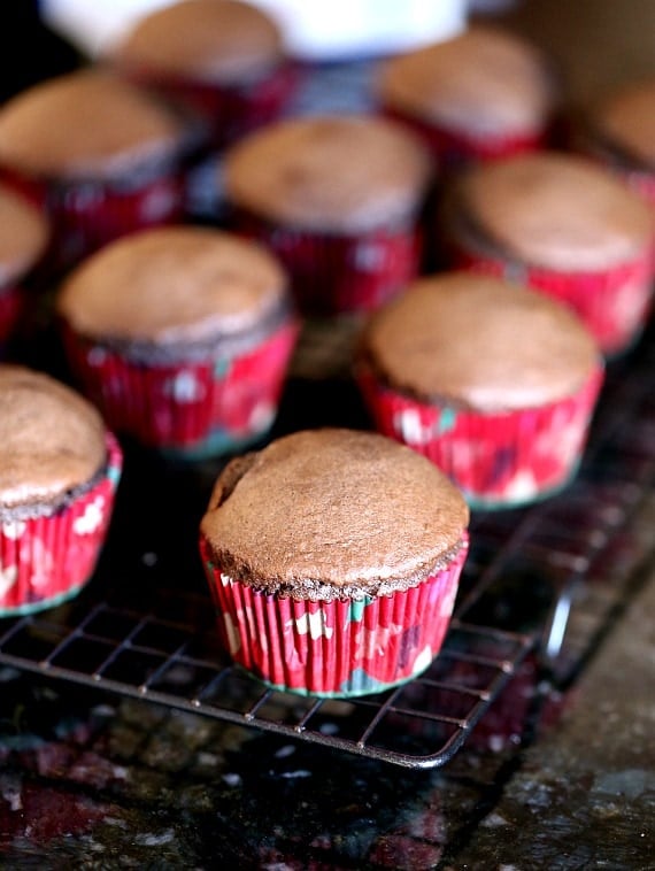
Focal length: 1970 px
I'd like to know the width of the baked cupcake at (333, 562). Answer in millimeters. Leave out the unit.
67
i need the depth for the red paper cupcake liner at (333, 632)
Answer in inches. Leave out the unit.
19.1
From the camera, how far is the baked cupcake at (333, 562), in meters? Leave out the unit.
0.477
